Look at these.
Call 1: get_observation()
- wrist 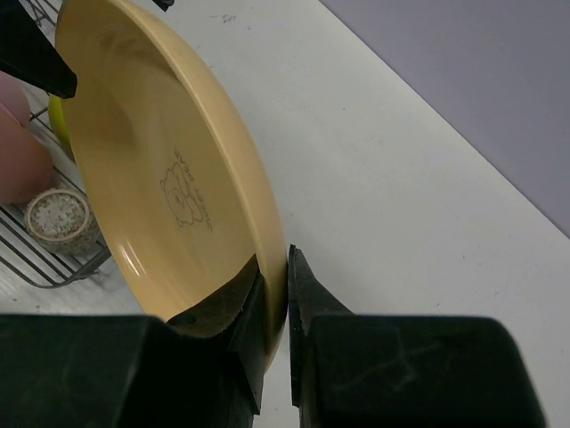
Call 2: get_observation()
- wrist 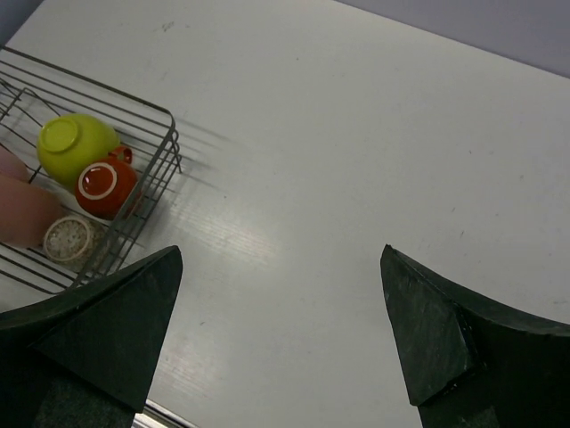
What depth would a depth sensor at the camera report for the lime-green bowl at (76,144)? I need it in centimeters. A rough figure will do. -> 46 cm.
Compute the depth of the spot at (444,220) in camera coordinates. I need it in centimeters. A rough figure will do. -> 50 cm.
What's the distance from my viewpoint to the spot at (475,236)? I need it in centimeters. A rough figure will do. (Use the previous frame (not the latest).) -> 60 cm.
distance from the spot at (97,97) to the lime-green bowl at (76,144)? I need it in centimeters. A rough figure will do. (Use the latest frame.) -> 16 cm.
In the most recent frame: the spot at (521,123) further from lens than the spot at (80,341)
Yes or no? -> Yes.
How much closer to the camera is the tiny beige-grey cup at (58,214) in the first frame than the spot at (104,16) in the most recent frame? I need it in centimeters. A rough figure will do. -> 26 cm.
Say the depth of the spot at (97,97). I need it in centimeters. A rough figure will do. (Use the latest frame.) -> 58 cm.
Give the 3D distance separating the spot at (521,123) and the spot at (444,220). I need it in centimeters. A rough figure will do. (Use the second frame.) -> 21 cm.
